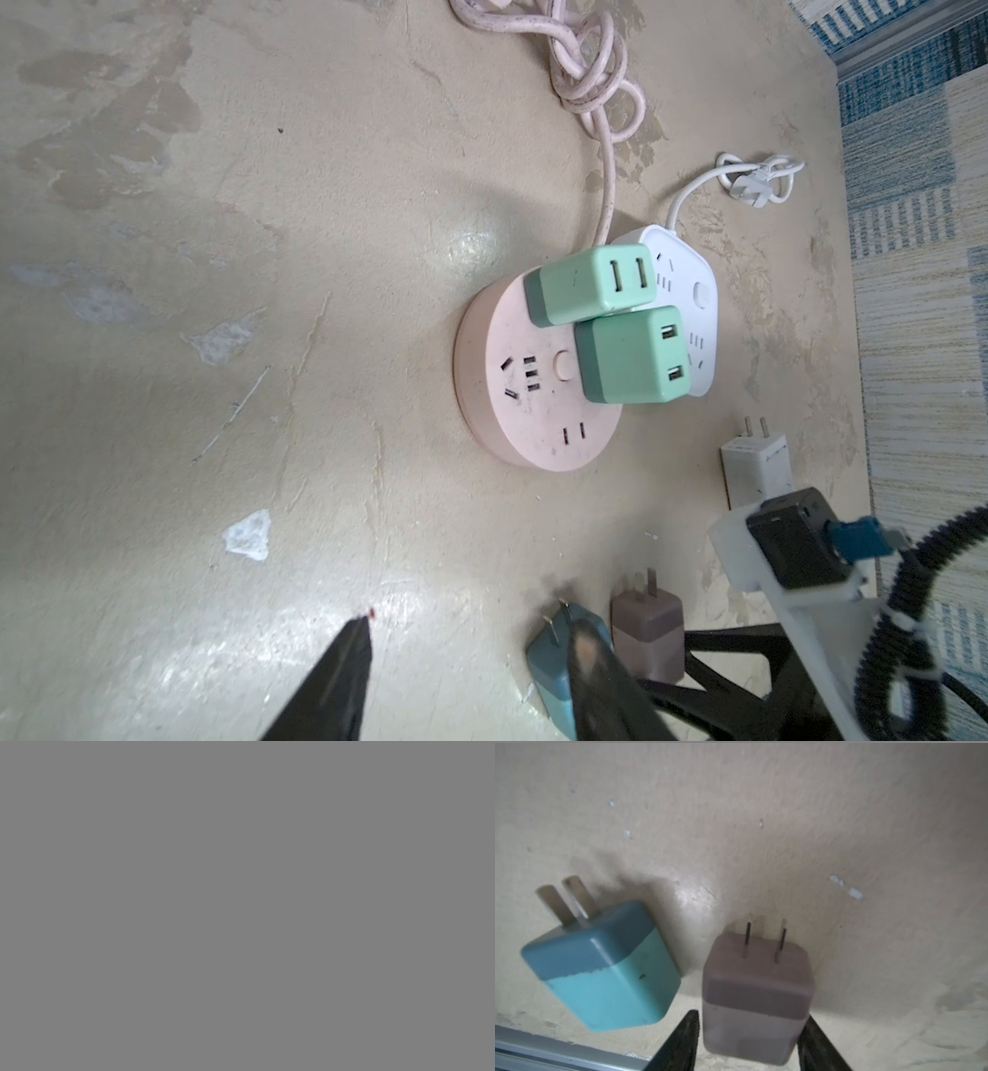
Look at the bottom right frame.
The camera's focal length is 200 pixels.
Relative to my gripper, is the blue plug at pixel (x=606, y=971) on the left or the right?
Left.
The mauve plug at pixel (x=759, y=991) is the target. How far do I shift sideways and vertically to align?
Right by 0.5 cm, up by 3.5 cm.
In the wrist cam view, is the blue plug at pixel (x=606, y=971) up or down from where the gripper points, and by how much?
Up by 3.9 cm.
